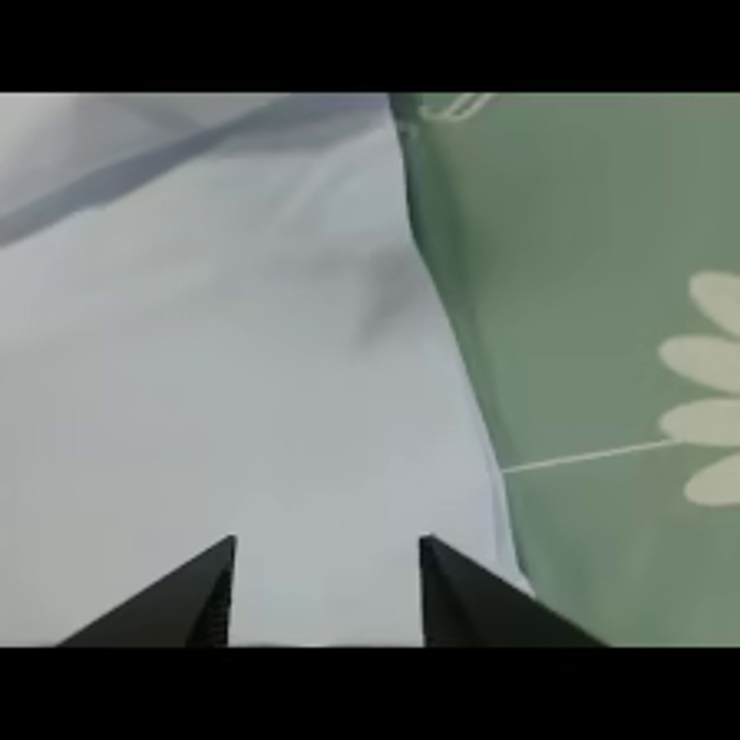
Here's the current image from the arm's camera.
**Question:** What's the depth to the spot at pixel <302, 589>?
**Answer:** 310 mm

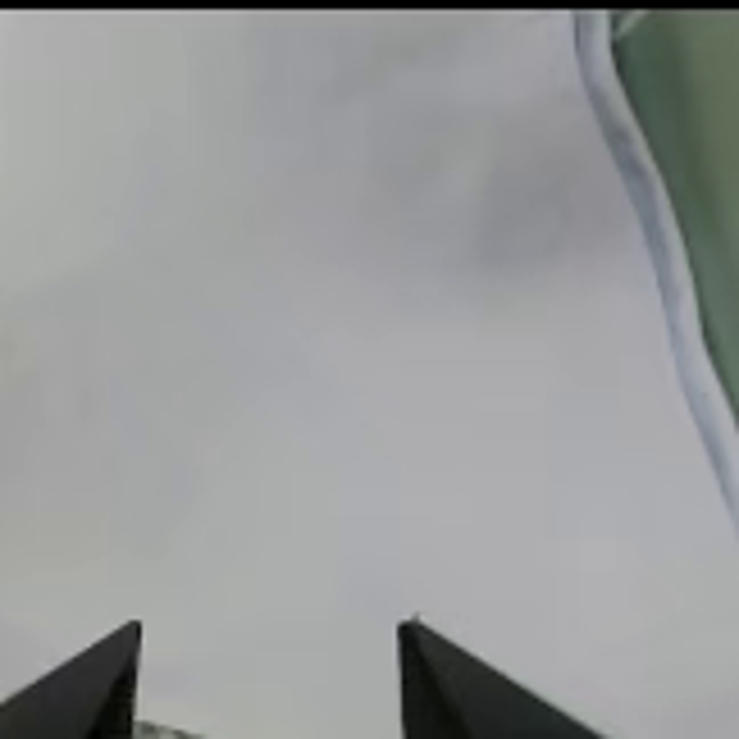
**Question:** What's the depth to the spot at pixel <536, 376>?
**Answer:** 258 mm

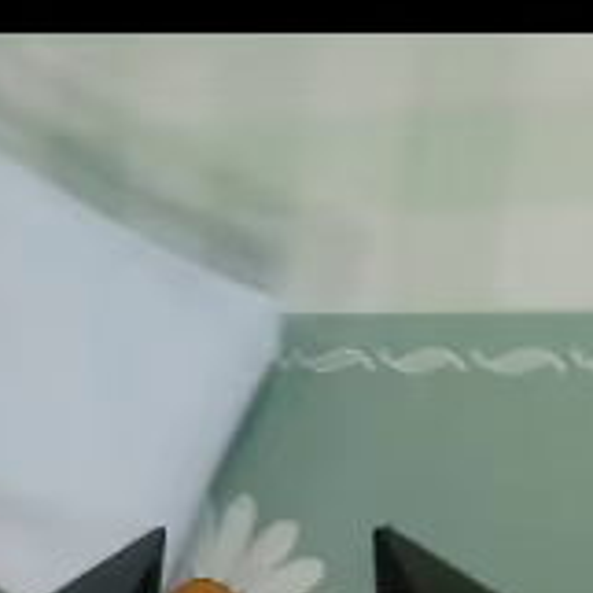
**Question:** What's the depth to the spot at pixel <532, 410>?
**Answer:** 318 mm

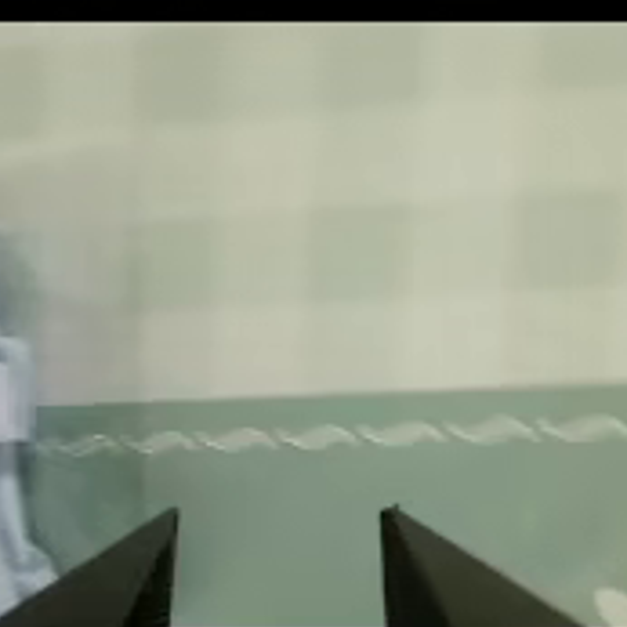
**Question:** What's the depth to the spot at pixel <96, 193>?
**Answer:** 358 mm

